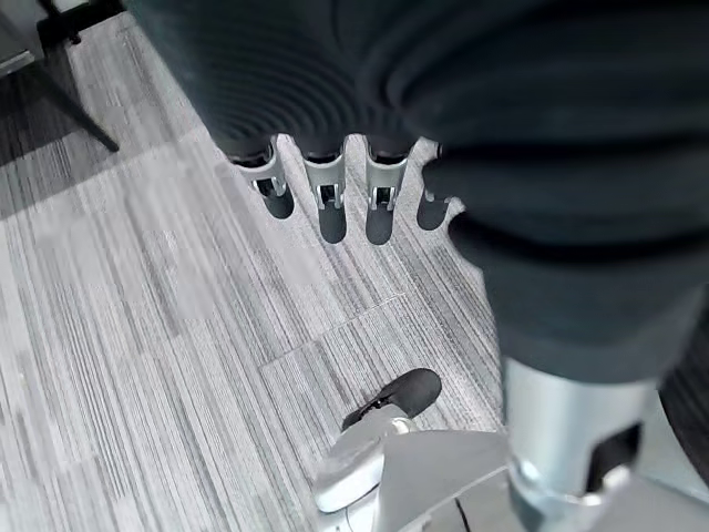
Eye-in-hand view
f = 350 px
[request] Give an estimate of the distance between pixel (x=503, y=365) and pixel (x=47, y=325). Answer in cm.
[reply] Estimated: 83.9 centimeters.
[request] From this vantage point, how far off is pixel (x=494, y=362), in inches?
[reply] Depth: 23.9 inches.
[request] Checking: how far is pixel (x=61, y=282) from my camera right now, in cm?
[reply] The camera is 66.2 centimeters from pixel (x=61, y=282).
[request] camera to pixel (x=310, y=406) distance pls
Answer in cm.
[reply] Depth: 59.8 centimeters.
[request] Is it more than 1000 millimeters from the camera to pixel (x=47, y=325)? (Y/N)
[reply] N
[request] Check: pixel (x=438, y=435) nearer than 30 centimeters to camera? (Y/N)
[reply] Y
